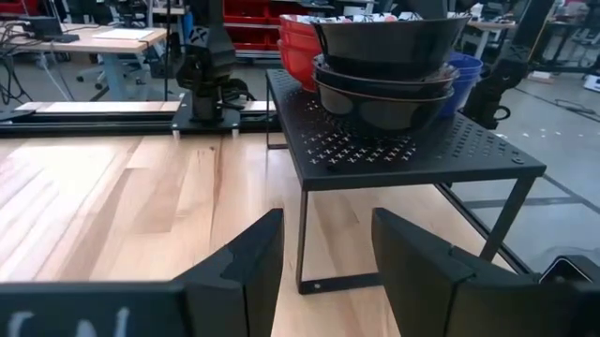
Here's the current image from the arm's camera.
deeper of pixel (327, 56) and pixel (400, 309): pixel (327, 56)
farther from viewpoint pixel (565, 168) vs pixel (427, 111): pixel (565, 168)
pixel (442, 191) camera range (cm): 47
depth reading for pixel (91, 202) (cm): 39
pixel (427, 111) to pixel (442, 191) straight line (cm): 28
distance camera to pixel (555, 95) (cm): 408
